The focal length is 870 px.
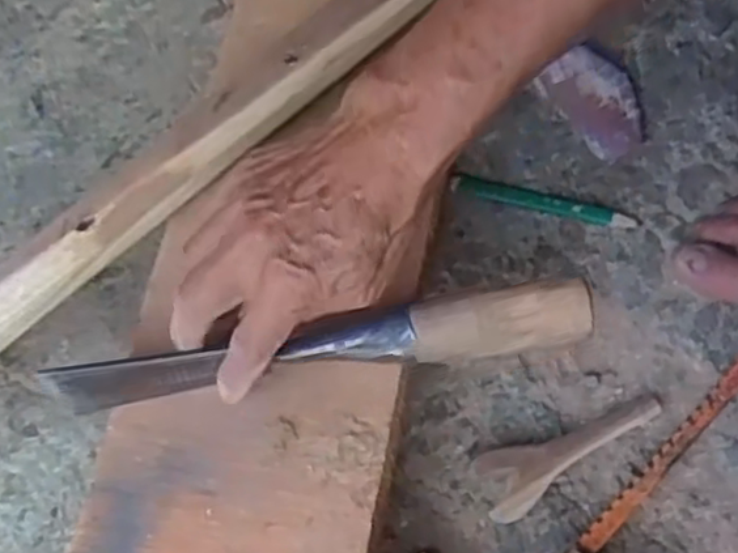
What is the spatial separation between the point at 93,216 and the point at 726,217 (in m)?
0.382

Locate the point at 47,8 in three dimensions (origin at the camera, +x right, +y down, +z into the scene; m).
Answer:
(-0.226, -0.187, 0.658)

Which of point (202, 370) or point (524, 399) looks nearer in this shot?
point (202, 370)

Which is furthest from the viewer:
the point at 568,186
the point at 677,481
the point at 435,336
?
the point at 568,186

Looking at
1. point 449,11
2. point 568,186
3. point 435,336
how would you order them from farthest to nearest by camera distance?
1. point 568,186
2. point 435,336
3. point 449,11

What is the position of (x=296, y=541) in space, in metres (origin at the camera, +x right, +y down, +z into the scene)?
(-0.036, 0.136, 0.435)

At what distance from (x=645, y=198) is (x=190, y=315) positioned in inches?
12.37

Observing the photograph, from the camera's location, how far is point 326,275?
0.408m

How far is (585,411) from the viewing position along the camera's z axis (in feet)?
1.724

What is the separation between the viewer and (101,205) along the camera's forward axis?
50.6 centimetres

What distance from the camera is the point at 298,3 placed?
0.578 meters

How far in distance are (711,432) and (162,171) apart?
1.174ft

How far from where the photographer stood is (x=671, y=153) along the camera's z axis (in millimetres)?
586

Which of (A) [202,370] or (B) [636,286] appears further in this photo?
(B) [636,286]

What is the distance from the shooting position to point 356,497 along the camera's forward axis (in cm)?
44.2

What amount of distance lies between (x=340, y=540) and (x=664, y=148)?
1.129 feet

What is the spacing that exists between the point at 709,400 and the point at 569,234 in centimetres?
13.9

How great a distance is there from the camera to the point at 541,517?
0.494 metres

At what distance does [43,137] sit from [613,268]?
39.1 centimetres

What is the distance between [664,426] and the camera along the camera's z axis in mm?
519

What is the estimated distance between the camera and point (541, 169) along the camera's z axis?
0.590 m

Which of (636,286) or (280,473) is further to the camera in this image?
(636,286)

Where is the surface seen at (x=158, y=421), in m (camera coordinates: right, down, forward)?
(-0.111, 0.079, 0.466)
